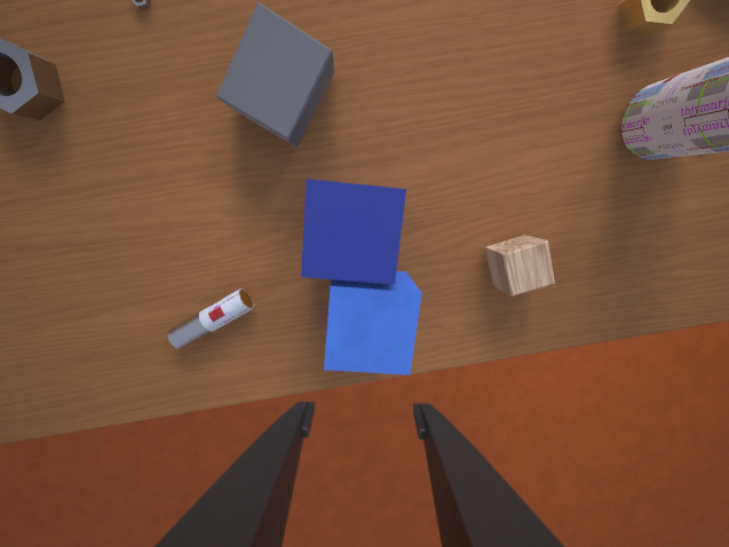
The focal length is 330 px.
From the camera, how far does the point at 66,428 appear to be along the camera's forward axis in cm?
28.5

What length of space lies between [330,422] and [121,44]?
3.666 ft

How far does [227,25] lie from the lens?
221 millimetres

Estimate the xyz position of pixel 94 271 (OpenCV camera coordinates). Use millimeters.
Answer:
(-206, -1, 254)

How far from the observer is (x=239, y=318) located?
270 mm

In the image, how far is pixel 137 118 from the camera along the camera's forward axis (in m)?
0.23

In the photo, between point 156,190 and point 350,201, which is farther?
point 156,190

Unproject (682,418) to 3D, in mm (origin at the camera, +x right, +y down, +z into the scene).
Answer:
(1146, 522, 1197)

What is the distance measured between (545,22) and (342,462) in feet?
4.17

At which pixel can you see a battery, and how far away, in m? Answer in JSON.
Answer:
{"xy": [210, 319], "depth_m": 0.250}

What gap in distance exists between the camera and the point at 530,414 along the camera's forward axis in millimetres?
1159

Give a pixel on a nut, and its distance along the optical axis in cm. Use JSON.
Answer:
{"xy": [36, 82], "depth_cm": 20.5}

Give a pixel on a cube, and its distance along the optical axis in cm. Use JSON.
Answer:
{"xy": [372, 325], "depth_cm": 21.5}

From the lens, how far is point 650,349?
44.19 inches

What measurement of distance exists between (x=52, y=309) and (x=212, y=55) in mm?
228

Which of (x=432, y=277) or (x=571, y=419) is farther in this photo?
(x=571, y=419)

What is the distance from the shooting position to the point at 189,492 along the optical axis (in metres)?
1.16

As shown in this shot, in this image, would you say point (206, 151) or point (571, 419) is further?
point (571, 419)

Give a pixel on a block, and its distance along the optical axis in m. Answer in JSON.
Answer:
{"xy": [277, 76], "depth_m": 0.196}

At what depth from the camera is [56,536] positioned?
3.849ft

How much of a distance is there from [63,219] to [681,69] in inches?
18.28
